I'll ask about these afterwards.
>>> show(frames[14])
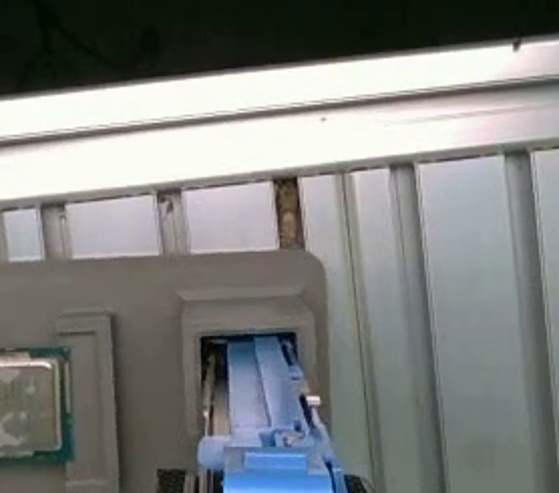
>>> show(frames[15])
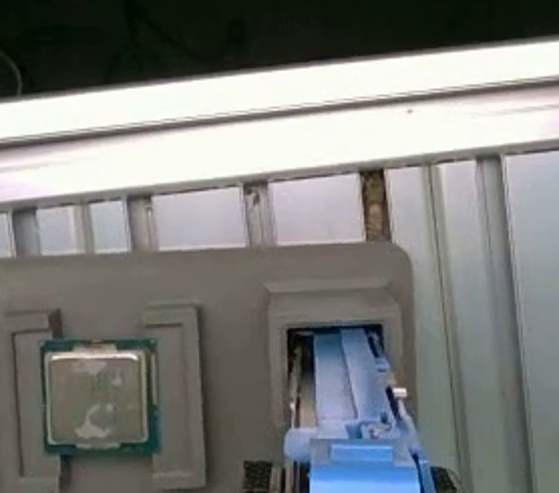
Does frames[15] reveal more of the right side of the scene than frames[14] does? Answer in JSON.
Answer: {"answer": "no"}
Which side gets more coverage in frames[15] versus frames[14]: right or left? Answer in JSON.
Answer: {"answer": "left"}
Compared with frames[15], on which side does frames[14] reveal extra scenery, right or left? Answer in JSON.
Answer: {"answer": "right"}
